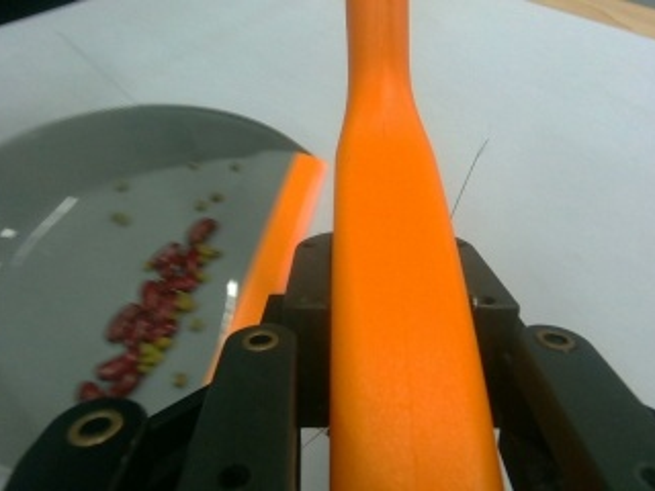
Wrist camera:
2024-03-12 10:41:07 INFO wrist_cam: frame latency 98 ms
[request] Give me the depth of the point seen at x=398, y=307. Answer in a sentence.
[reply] The camera is 75 mm from the point seen at x=398, y=307.
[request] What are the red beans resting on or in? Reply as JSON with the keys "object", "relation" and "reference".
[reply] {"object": "red beans", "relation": "in", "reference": "round grey dish"}
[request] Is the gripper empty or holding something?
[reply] Holding something
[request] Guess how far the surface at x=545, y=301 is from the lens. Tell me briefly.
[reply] 180 mm, roughly.
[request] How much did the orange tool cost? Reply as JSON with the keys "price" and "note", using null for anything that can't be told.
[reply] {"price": null, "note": "The photo doesn't show what the orange tool cost."}
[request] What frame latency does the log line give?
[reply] 98 ms
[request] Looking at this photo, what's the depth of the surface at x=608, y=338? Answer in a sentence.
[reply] I'd estimate 168 mm.
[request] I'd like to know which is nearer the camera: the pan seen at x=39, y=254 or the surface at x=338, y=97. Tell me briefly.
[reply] Looks like the pan seen at x=39, y=254.
